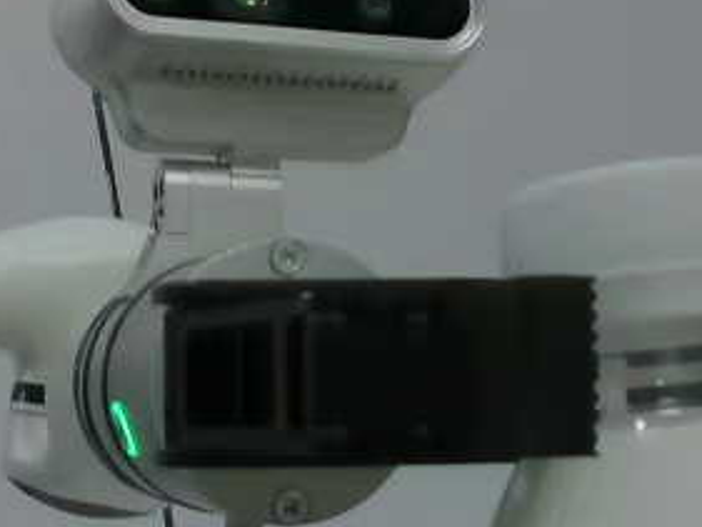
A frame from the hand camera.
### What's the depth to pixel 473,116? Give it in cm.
77.7 centimetres

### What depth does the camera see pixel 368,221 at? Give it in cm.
76.8 centimetres

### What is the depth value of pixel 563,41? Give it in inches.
30.9 inches

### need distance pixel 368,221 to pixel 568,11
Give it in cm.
14.9 centimetres

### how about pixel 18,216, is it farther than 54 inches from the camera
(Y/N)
N

